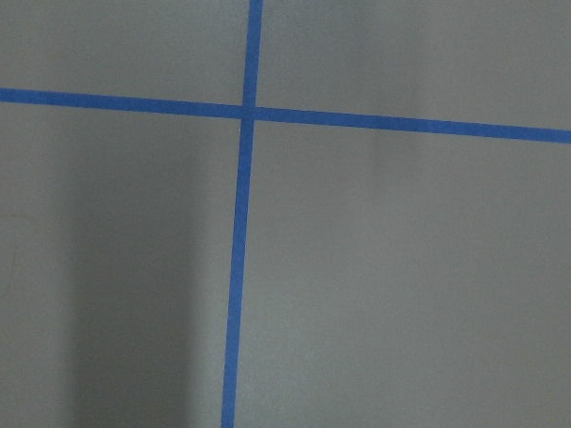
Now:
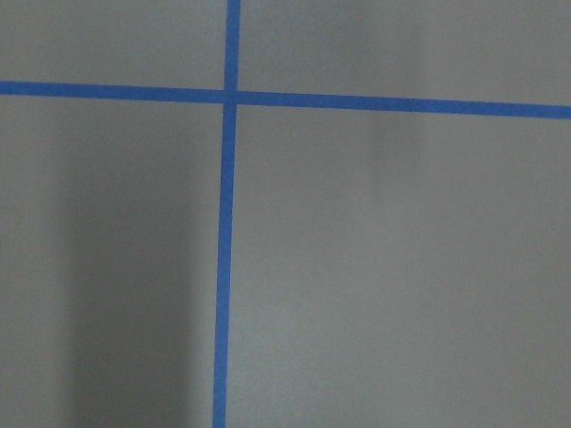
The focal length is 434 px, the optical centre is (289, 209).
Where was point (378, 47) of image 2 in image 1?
[390, 69]
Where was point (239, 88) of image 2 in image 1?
[257, 104]
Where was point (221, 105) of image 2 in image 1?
[238, 120]
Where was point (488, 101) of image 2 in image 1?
[490, 124]
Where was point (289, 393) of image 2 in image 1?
[295, 393]
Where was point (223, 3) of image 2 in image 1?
[243, 21]
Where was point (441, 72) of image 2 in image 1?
[447, 95]
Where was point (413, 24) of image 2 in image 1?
[423, 49]
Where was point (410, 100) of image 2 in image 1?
[418, 121]
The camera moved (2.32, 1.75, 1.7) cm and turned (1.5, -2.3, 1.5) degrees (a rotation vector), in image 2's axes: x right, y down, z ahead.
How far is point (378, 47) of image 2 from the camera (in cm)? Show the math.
In image 1: (390, 69)
Lens distortion: small
Without the rotation = (390, 69) rotated by (-1.5, 2.3, -1.5) degrees = (404, 77)
Parallax in y = 77 - 47 = 30 px
Pixels from centre = 77 - 209 = -132 px
Depth = (focal length * move down - pixels from centre * move ahead) / parallax = (434 * 1.75 - (-132) * 1.7) / 30 = (759.5 - (-224.4)) / 30 = 983.9 / 30 = 32.8 cm
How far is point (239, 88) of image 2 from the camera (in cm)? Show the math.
In image 1: (257, 104)
Lens distortion: small
Without the rotation = (257, 104) rotated by (-1.5, 2.3, -1.5) degrees = (272, 117)
Parallax in x = 272 - 239 = 33 px
Pixels from centre = 272 - 289 = -17 px
Depth = (focal length * move right - pixels from centre * move ahead) / parallax = (434 * 2.32 - (-17) * 1.7) / 33 = (1006.88 - (-28.9)) / 33 = 1035.78 / 33 = 31.4 cm
